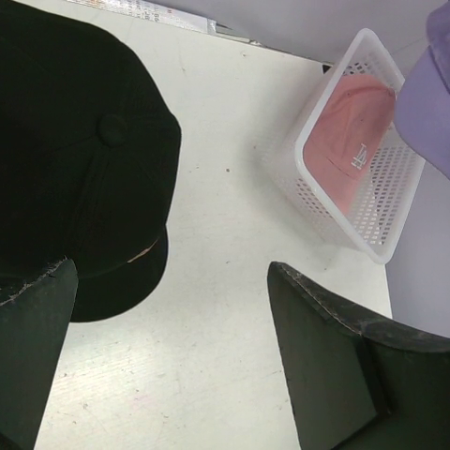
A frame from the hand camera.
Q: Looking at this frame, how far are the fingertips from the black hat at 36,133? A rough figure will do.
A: 10 centimeters
